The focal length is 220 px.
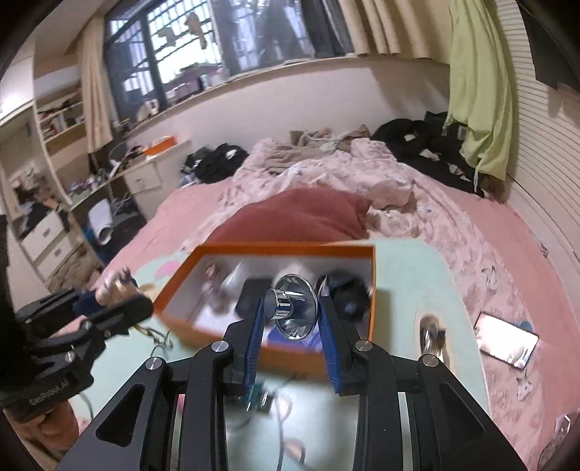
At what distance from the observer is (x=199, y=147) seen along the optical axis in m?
1.428

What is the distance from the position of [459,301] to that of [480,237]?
0.397 meters

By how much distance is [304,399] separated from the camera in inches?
6.89

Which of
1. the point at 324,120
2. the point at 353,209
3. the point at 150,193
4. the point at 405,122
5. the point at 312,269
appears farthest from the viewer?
the point at 150,193

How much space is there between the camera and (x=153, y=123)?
4.431ft

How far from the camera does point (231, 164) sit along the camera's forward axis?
4.084ft

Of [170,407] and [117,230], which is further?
[117,230]

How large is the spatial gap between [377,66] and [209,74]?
1094 millimetres

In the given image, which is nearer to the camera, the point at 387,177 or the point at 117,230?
the point at 387,177

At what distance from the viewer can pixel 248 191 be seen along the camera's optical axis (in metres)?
0.937

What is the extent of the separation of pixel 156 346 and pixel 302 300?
0.873 feet

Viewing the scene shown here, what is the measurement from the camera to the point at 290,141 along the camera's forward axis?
1265mm

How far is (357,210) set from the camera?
18.12 inches

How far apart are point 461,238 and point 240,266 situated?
556 mm

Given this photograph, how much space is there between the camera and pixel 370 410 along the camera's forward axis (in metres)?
0.047

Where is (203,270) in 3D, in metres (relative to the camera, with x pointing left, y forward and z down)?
(0.122, 0.299, 0.035)

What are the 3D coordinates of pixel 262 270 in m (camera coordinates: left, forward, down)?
(0.036, 0.287, 0.031)

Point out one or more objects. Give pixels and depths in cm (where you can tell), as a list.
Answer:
- teal toy car (259,399): 17.7 cm
- mint-green table (410,275): 26.0 cm
- shiny silver funnel-shaped cup (292,308): 10.5 cm
- phone (506,341)
- figurine (116,286): 13.2 cm
